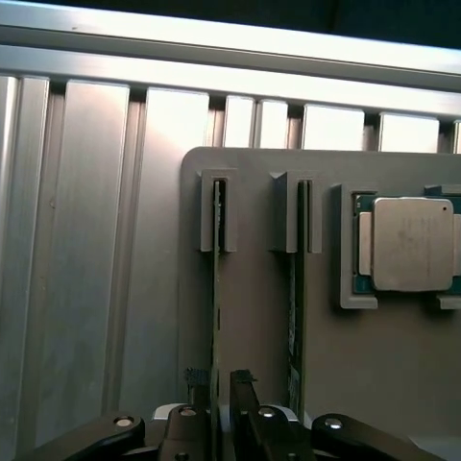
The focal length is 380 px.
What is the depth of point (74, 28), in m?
0.187
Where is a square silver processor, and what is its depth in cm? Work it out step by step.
Position in the image: (412, 249)
Edges: (412, 198), (412, 291)
Size in pixels = 291 − 198 = 93 px
Real size ≈ 4.2 cm
Depth = focal length × real size ÷ size in pixels = 380 × 4.2 ÷ 93 = 17.2 cm
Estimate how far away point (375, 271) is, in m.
0.170
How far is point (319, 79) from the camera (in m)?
0.193
